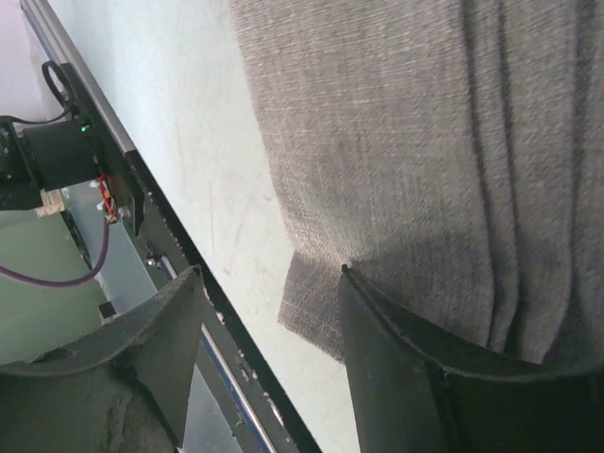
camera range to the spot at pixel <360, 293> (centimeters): 12
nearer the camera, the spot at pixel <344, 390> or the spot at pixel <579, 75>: spot at pixel <579, 75>
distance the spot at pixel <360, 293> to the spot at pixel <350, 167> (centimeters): 5
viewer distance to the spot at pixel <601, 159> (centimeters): 9
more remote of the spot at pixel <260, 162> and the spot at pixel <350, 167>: spot at pixel <260, 162>
